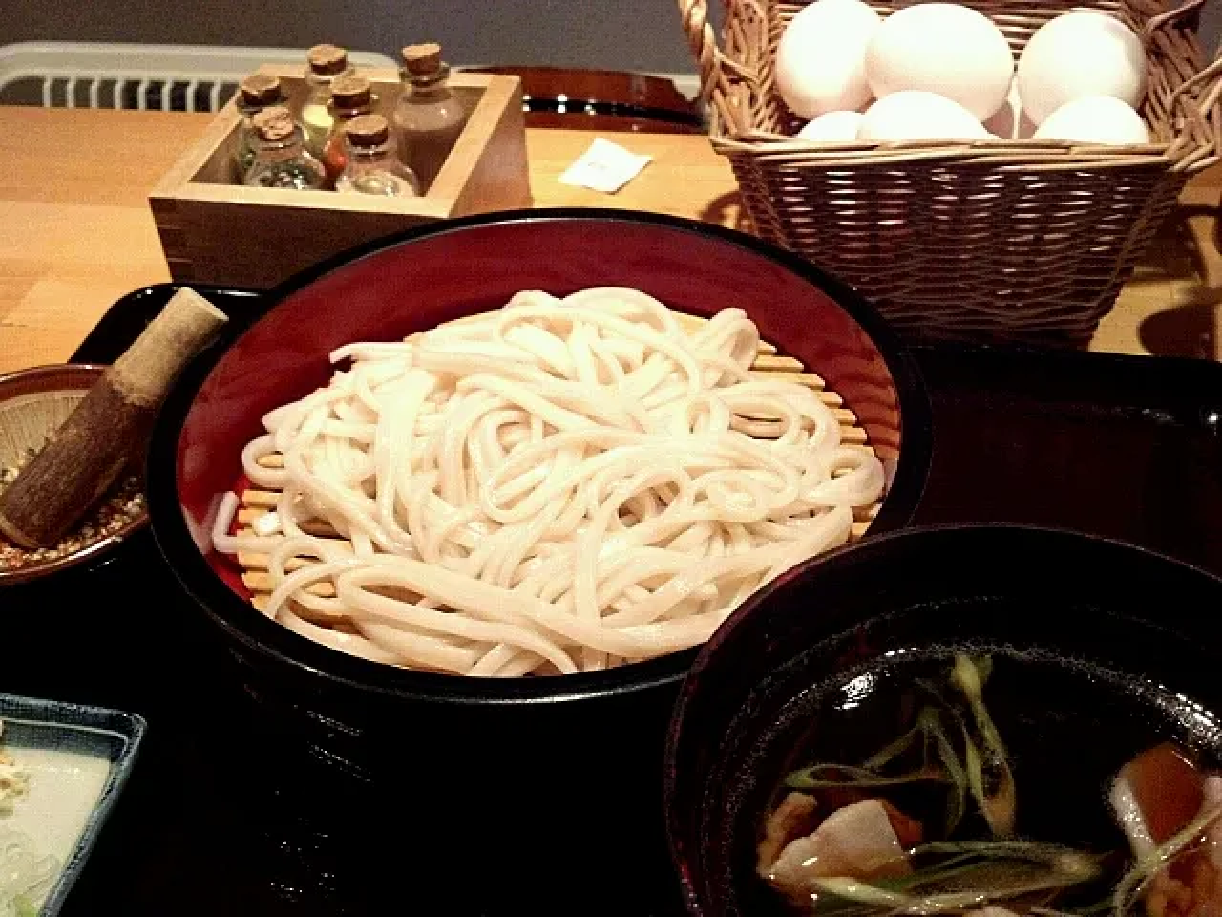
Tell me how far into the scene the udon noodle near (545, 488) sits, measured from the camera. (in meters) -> 0.573 m
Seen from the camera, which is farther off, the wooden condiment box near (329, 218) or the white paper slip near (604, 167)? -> the white paper slip
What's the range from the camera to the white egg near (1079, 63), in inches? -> 26.4 in
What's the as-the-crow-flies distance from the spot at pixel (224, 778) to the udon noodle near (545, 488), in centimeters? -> 13.1 cm
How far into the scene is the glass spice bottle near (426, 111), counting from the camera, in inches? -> 28.9 in
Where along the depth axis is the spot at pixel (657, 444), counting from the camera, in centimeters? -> 58.1 cm
